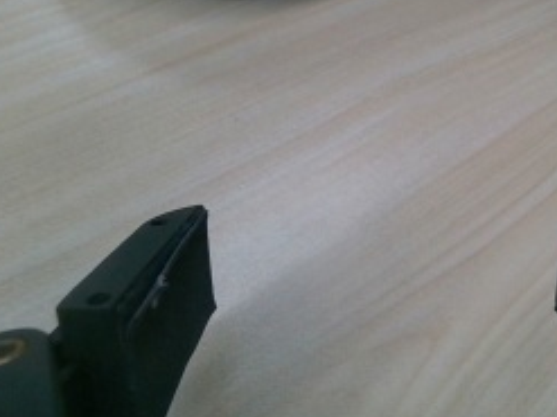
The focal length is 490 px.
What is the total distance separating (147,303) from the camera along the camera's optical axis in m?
0.072

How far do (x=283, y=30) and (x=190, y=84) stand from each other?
0.043 m

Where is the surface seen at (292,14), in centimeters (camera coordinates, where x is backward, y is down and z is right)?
(-18.9, -7.5, 0.6)

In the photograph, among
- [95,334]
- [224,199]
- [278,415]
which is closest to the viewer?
[95,334]

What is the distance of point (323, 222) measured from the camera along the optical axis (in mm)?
151

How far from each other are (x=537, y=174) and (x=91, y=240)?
14.9 centimetres

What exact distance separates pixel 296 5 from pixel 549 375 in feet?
0.518

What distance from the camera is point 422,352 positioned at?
0.443 ft

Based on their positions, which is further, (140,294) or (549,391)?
(549,391)

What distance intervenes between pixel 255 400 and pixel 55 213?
0.075 m

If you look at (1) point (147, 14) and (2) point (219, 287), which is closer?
(2) point (219, 287)

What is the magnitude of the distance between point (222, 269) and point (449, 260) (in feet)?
0.228

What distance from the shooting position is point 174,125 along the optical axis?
0.526ft

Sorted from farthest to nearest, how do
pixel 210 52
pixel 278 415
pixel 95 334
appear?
1. pixel 210 52
2. pixel 278 415
3. pixel 95 334

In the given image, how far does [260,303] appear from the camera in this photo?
0.450 feet

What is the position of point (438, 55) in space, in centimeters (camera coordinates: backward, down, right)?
(-18.9, -6.2, 6.4)

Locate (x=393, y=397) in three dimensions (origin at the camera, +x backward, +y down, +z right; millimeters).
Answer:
(-129, 51, 31)

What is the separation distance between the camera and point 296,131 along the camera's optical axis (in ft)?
0.539

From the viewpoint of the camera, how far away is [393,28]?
0.193 meters

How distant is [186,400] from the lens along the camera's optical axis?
0.408 feet

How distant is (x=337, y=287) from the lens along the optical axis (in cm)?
14.1

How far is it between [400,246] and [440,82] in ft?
0.241

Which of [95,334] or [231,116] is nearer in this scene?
[95,334]
